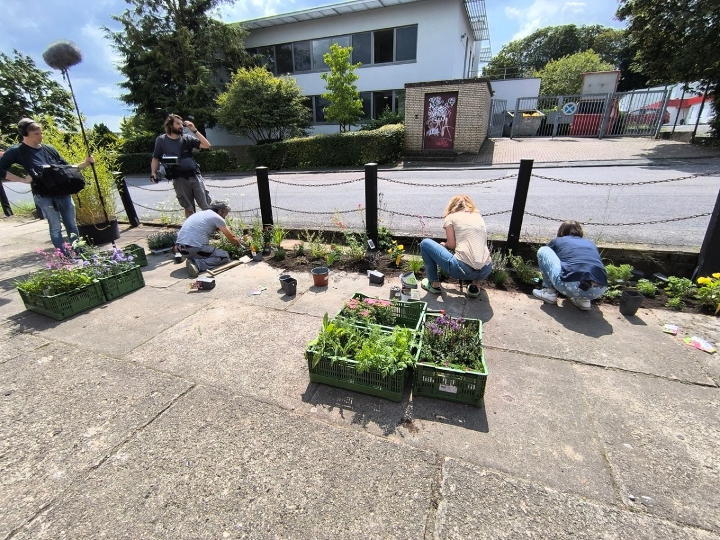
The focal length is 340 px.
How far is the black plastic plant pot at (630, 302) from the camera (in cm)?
351.0
